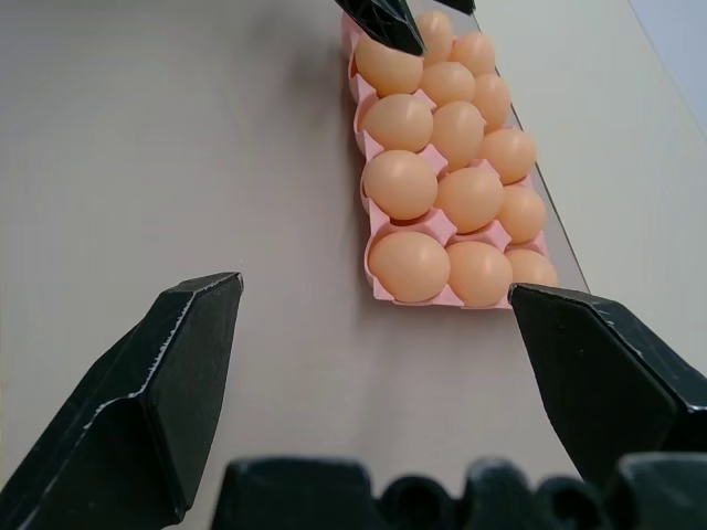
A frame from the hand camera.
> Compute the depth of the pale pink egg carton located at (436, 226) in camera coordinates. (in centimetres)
25.3cm.
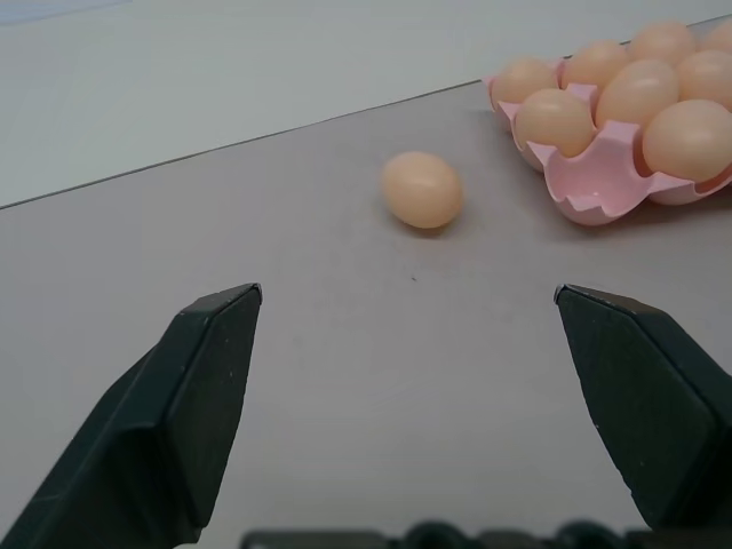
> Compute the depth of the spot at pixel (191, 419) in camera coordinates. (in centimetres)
6.4cm.
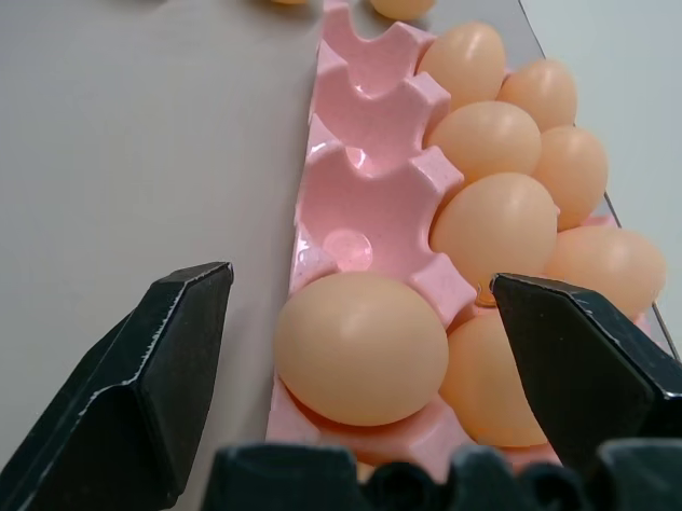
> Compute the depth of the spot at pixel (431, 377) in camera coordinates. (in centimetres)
10.3cm.
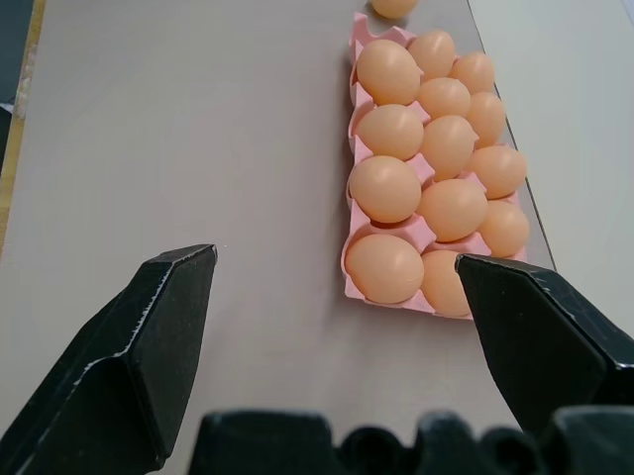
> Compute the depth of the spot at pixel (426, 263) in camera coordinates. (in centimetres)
22.9cm.
